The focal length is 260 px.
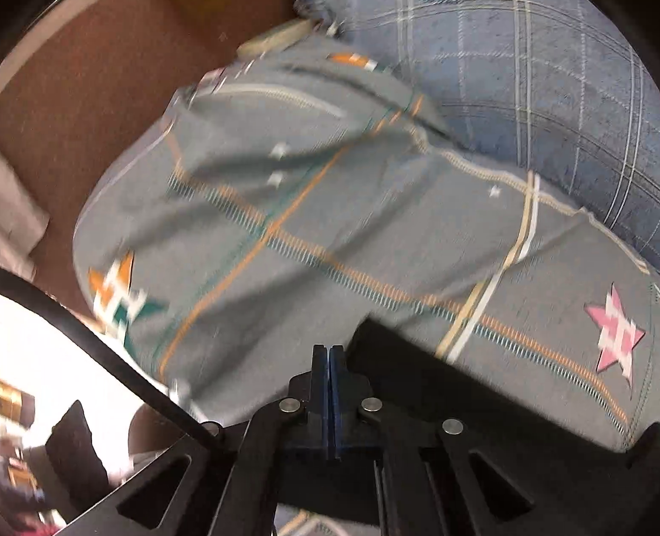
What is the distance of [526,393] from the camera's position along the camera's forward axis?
0.129 meters

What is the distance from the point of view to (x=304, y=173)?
23.3 centimetres

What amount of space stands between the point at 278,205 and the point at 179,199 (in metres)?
0.088

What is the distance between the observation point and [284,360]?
0.630 feet

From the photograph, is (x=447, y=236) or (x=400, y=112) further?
(x=400, y=112)

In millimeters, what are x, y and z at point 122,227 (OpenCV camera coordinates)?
(-185, -40, 177)

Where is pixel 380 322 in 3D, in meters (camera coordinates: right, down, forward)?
(0.037, 0.040, 0.188)

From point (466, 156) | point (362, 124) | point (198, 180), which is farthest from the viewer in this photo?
point (466, 156)

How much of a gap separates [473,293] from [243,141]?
22.6cm

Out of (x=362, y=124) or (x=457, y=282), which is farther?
(x=362, y=124)

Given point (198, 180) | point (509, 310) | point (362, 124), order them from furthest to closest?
point (362, 124), point (198, 180), point (509, 310)

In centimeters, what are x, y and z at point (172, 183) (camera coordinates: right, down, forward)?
(-13.4, -7.4, 18.6)

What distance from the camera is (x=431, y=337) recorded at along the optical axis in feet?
0.567

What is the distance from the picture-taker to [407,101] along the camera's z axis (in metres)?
0.266

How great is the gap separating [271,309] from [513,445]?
0.218 m

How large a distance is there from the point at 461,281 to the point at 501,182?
14.9 centimetres

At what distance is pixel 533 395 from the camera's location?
126 mm

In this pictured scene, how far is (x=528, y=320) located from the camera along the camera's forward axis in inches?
6.14

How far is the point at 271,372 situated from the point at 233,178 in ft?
0.544

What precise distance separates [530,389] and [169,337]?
0.935 ft

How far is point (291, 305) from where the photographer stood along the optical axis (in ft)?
0.712

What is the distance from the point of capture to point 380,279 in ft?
0.693
